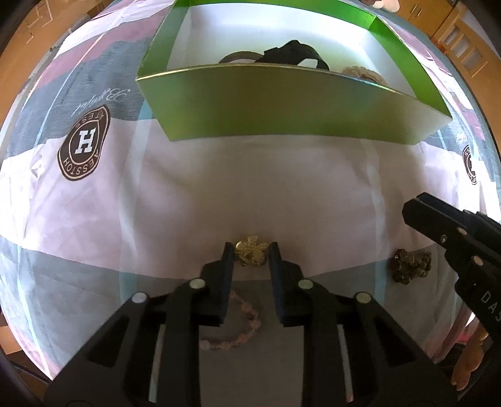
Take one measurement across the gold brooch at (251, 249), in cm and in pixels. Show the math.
Physical size ≈ 2.1 cm
Endpoints: (251, 266), (252, 235)
Size in pixels = √((252 - 251)² + (266 - 235)²) = 31 px
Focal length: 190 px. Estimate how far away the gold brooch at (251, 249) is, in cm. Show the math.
Distance from the camera = focal length · physical size / size in pixels = 190 · 2.1 / 31 = 12.9 cm
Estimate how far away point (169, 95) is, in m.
0.089
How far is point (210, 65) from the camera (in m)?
0.075
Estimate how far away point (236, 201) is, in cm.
13.5
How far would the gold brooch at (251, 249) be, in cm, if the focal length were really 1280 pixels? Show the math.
Distance from the camera = focal length · physical size / size in pixels = 1280 · 2.1 / 31 = 86.7 cm
